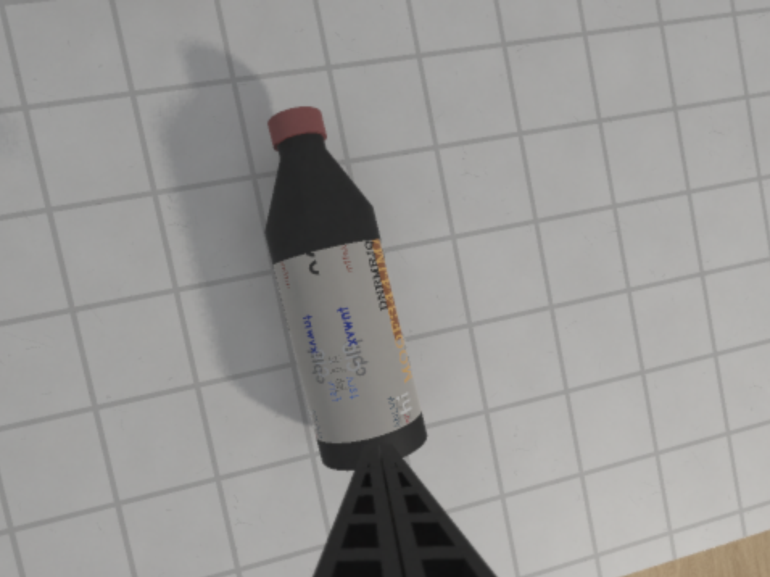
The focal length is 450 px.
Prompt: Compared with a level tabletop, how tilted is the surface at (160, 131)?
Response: 0 degrees

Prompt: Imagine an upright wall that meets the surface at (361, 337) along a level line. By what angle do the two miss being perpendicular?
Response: 7 degrees

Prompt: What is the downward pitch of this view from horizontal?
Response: 79 degrees

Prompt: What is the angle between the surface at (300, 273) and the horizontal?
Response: 36 degrees

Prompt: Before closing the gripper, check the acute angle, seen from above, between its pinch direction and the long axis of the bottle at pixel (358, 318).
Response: 76 degrees

